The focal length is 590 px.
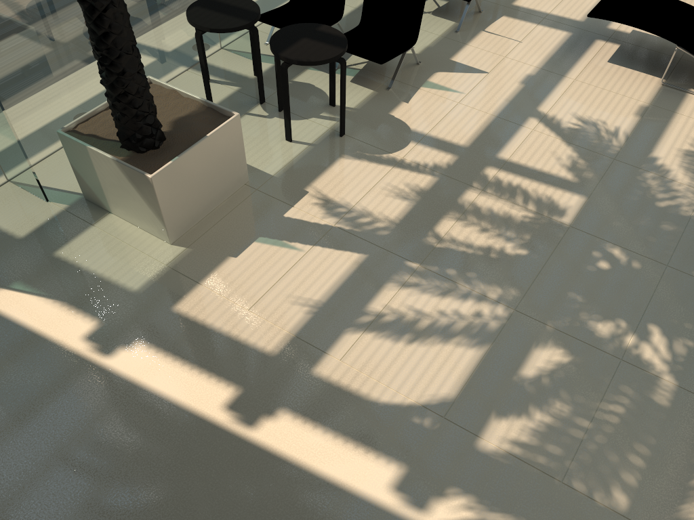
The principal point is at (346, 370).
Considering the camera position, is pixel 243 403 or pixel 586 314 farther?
pixel 586 314

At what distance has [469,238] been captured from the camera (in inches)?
192

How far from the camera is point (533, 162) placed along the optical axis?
5.49 metres

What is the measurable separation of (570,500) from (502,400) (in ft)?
2.54

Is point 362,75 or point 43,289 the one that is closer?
point 43,289

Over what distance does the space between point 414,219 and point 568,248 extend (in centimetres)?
129

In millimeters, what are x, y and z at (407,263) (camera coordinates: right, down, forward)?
(482, -845, 4697)

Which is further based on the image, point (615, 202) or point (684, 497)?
point (615, 202)

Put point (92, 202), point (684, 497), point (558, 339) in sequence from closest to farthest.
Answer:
point (684, 497)
point (558, 339)
point (92, 202)

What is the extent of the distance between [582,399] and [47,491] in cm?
345

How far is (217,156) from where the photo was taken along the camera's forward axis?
4.74 m

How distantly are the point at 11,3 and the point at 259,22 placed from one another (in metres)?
3.10

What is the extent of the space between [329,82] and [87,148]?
9.32 feet

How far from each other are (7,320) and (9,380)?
55 centimetres

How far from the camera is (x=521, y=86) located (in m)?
6.26

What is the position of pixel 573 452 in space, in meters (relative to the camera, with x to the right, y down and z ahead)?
(1.44, 0.53, 3.75)

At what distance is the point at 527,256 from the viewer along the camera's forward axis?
478 cm

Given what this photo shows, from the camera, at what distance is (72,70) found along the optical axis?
17.1ft

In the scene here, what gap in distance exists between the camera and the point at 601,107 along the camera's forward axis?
19.8 ft

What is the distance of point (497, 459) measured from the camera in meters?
3.72

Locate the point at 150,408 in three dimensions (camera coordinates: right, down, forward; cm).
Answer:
(-129, 25, 388)

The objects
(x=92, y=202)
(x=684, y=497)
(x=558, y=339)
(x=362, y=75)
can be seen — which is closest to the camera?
(x=684, y=497)

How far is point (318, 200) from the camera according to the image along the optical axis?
16.8 feet
